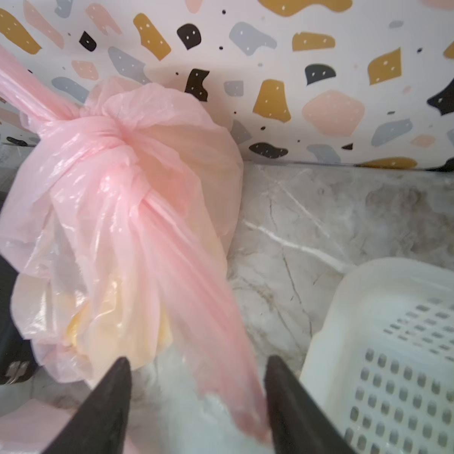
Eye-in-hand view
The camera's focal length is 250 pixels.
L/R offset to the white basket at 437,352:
Right by 18.3 cm
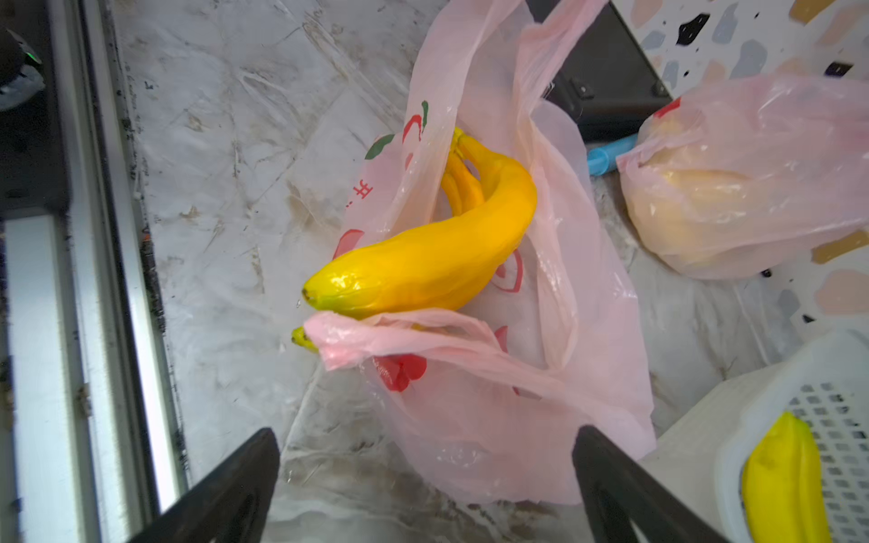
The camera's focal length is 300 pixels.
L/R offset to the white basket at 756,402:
Right by 23.2 cm
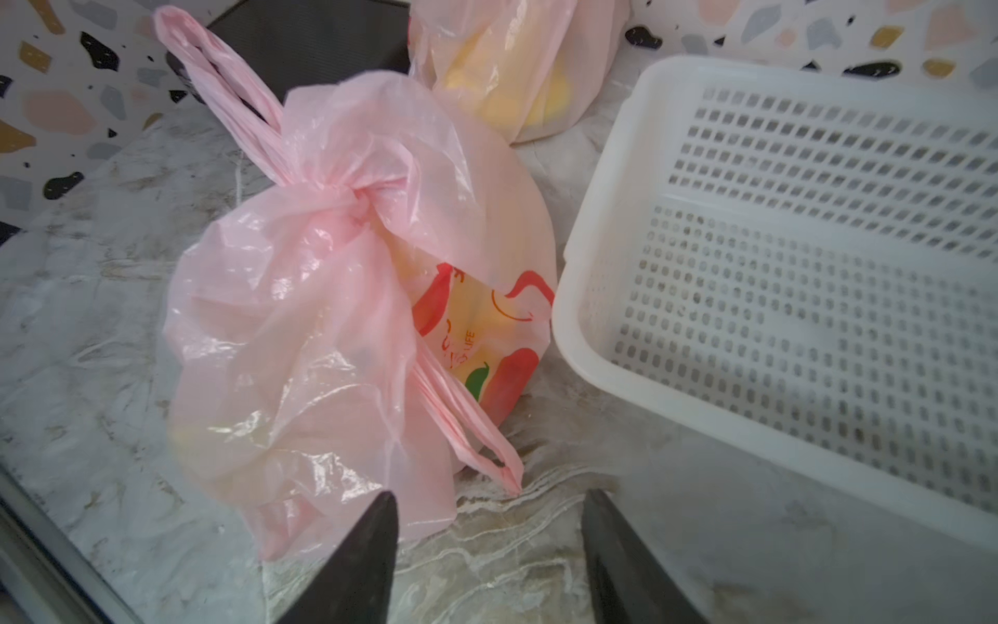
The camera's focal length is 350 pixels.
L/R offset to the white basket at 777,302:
Right by 22.9 cm
